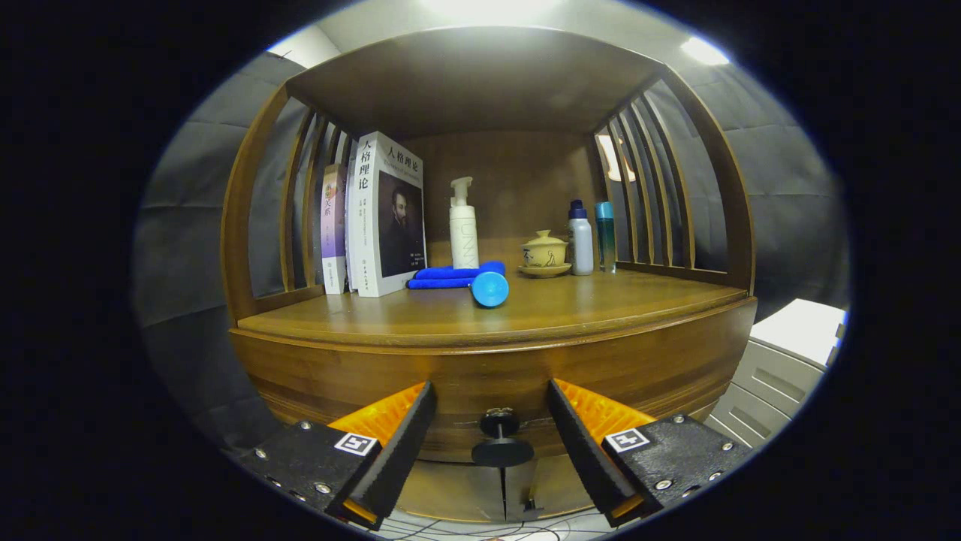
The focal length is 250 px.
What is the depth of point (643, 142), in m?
0.28
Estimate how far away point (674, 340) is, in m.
0.14
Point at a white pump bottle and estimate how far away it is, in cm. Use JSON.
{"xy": [462, 211], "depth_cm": 38.1}
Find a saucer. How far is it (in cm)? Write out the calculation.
Location: (538, 271)
Opposite edges: (523, 272), (568, 269)
Apparent size = √((568 − 523)² + (272 − 269)²) = 45 px
Actual size ≈ 7.3 cm
Distance from the camera = focal length × actual size ÷ apparent size = 250 × 7.3 ÷ 45 = 40.6 cm
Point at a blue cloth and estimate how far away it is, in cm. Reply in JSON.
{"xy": [441, 276], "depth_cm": 35.3}
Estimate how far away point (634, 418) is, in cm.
7.8
